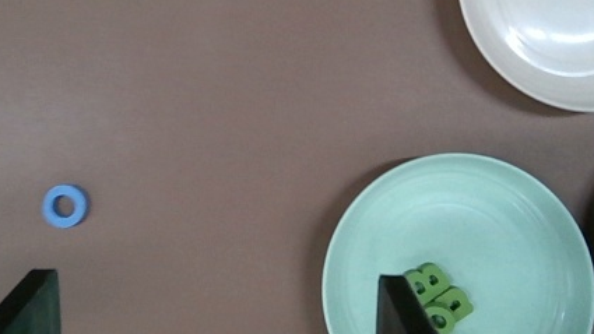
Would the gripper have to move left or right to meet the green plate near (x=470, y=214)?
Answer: Hmm, right.
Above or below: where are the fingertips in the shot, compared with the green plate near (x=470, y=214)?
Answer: The fingertips appear below the green plate near (x=470, y=214) in the shot.
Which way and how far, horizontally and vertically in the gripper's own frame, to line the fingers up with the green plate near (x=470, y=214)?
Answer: It's 0.173 m to the right and 0.049 m down.
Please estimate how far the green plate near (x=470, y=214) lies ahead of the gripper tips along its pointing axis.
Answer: About 0.239 m.
